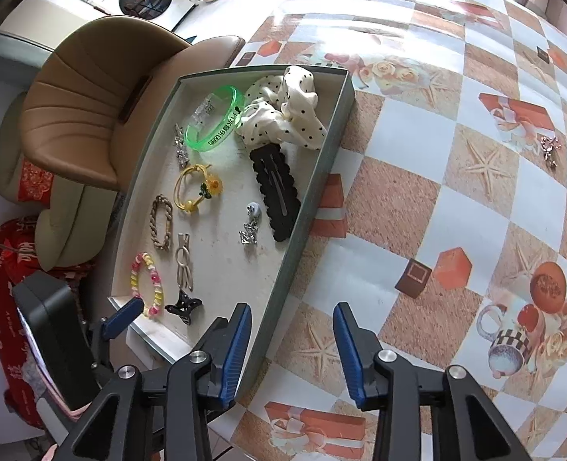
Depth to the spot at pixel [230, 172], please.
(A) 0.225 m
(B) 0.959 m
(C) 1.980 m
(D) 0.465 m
(A) 0.225 m
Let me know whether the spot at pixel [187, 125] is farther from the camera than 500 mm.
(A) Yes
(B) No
(B) No
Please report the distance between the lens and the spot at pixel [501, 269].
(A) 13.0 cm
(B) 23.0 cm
(A) 13.0 cm
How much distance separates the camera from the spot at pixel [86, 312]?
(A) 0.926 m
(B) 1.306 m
(B) 1.306 m
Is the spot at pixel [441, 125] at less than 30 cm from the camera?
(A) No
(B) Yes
(B) Yes
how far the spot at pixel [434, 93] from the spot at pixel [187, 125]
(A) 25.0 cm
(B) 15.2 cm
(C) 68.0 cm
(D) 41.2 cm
(A) 25.0 cm
